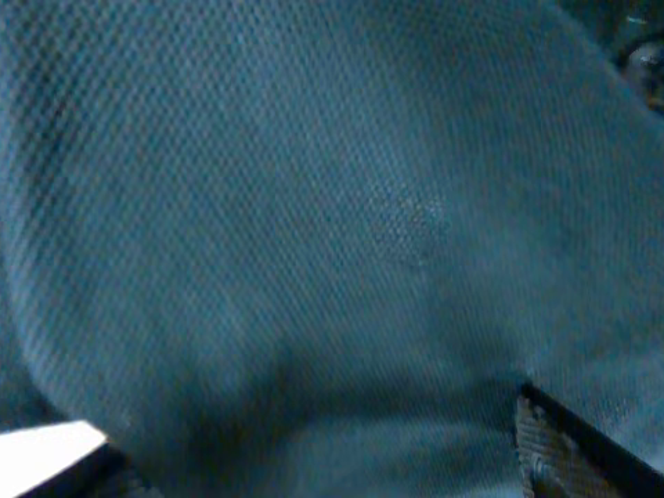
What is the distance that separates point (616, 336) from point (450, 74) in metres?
0.07

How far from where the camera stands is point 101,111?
0.212 feet

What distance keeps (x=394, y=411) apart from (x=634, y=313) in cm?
6.0

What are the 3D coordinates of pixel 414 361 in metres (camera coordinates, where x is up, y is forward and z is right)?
(-0.022, 0.087, 0.016)

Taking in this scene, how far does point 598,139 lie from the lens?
8.6 cm

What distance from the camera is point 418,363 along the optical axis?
0.09 meters

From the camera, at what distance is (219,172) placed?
71 mm

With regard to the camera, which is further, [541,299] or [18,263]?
[541,299]

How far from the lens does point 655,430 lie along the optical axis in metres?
0.11

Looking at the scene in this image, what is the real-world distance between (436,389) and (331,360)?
0.94 inches

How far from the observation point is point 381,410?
8.9cm

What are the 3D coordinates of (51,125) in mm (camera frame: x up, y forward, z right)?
(17, 64, -38)

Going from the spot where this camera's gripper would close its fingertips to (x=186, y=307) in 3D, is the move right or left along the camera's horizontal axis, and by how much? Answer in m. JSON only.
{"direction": "left", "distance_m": 0.030}

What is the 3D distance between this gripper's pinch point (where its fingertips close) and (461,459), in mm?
25

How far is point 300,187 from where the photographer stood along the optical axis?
7.5cm

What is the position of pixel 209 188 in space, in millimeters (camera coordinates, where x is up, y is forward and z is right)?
(9, 71, -19)

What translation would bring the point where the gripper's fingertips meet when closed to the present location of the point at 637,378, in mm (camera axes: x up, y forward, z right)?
(3, 7, 67)

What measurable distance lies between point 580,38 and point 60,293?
0.10m

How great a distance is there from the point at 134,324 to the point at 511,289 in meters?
0.07

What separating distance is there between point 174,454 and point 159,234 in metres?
0.04

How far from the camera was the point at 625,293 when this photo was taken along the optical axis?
9.6cm

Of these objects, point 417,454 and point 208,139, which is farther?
point 417,454

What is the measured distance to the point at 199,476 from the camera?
83mm

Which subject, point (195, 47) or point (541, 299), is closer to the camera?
point (195, 47)
